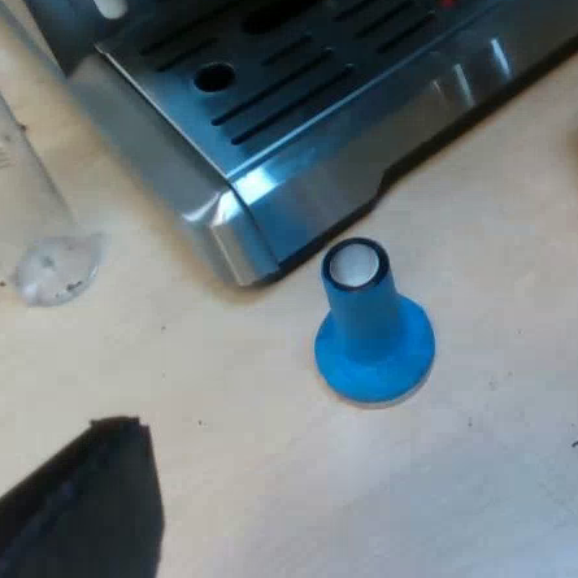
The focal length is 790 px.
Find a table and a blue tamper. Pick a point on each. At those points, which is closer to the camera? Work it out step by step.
Table: pixel (538, 344), depth ≈ 33.3 cm
Blue tamper: pixel (370, 331), depth ≈ 29.7 cm
Comparison: 29.7 < 33.3
Closer to the camera: blue tamper
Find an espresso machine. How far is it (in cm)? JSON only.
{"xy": [344, 83], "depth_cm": 35.0}
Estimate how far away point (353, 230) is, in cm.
37.7
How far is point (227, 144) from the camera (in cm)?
33.6
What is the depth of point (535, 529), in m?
0.293
